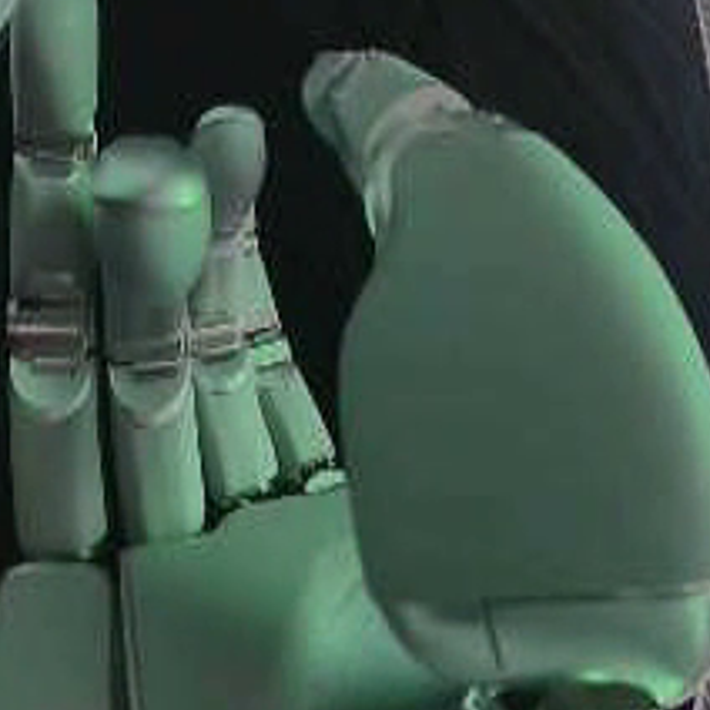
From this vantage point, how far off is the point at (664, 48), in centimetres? The point at (664, 48) sits about 151.8 cm away.
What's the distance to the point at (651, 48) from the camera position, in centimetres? Roughly 146.2 cm from the viewpoint.
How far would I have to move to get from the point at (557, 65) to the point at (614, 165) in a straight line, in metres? Around 0.323 m, point to point.
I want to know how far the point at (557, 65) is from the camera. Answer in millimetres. Roughly 1169 mm.
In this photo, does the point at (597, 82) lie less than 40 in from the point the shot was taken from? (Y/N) N
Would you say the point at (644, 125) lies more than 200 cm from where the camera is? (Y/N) N
